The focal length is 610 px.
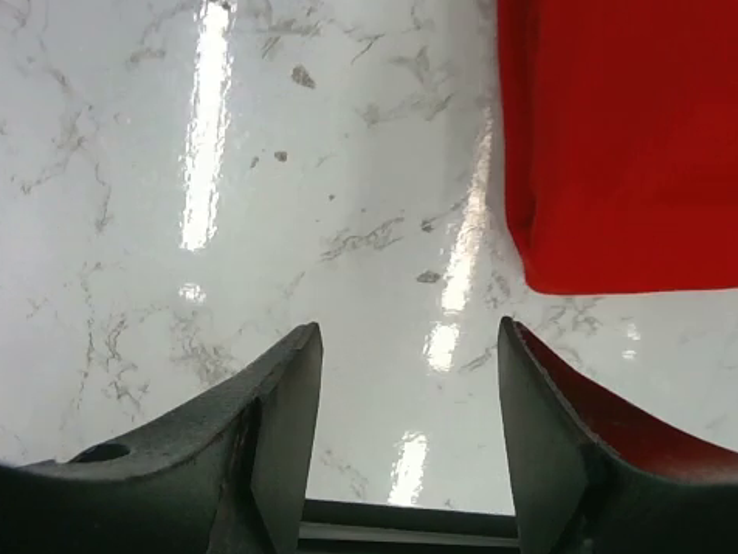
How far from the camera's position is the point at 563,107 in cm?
21.5

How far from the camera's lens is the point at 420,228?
274mm

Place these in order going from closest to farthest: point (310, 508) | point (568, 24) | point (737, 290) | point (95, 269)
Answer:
point (568, 24)
point (95, 269)
point (737, 290)
point (310, 508)

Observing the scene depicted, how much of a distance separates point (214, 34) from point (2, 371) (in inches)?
7.26

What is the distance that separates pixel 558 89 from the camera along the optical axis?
214 mm

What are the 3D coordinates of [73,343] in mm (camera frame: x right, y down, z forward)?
(-135, 31, 289)

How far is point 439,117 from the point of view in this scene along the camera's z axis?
10.01 inches

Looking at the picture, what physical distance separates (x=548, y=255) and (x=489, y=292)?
50mm

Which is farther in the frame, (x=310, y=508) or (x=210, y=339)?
(x=310, y=508)

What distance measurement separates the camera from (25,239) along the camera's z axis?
268mm

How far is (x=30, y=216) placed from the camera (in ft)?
0.86

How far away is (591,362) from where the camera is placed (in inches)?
12.13

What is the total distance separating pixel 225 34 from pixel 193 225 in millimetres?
81

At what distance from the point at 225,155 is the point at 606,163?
15.3 cm

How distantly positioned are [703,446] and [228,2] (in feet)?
0.73

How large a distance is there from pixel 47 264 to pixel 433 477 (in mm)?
218

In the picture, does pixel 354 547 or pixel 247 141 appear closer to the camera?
pixel 247 141

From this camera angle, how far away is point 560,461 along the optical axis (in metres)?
0.09

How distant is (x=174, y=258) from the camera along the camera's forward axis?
27.4 cm

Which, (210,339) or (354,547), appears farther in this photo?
(354,547)

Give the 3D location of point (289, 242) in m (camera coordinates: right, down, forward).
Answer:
(-0.035, -0.015, 0.274)

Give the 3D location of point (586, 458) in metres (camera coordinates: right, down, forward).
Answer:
(0.027, 0.022, 0.073)

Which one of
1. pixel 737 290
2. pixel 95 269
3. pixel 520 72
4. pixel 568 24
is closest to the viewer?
pixel 568 24
